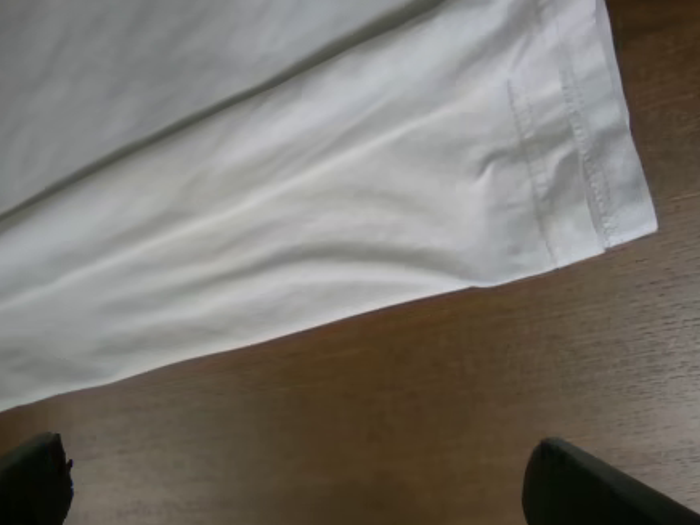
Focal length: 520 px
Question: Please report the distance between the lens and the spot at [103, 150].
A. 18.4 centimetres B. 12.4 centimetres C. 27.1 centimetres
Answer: C.

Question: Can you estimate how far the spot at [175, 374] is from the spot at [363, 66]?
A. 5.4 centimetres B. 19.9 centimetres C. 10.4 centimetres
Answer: B.

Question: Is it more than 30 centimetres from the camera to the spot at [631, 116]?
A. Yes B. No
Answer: B.

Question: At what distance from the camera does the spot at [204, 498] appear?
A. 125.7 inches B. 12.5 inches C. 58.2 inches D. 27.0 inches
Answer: B.

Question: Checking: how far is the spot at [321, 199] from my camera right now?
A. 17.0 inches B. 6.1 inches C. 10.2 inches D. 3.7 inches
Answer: C.

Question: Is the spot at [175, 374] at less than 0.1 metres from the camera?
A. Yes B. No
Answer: B.

